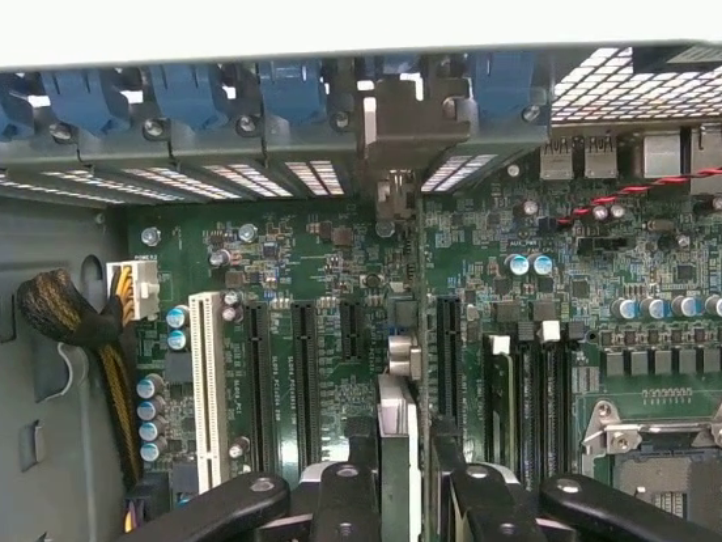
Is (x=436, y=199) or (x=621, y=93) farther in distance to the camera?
(x=436, y=199)

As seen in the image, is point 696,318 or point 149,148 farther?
point 696,318

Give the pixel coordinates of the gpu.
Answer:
(396, 452)

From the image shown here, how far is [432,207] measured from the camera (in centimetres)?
22.0

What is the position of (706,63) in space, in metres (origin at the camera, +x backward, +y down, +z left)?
(-0.088, -0.036, -0.061)

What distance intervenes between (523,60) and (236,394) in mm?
180

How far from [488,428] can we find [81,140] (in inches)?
7.31

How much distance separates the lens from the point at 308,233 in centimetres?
22.0

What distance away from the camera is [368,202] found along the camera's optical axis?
219 mm

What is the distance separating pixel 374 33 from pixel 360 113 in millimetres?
42

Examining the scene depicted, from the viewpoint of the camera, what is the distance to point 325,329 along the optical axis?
0.222 meters

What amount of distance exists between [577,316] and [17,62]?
21.1 centimetres

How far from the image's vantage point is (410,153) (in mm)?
124

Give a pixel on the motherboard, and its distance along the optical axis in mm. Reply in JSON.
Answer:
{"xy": [328, 275], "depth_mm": 221}

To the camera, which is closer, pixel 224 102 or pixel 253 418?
pixel 224 102

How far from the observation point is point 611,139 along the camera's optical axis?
0.200m

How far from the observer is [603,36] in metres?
0.069

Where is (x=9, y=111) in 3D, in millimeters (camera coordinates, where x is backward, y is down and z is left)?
(-102, -32, 70)

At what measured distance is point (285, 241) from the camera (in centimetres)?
22.0
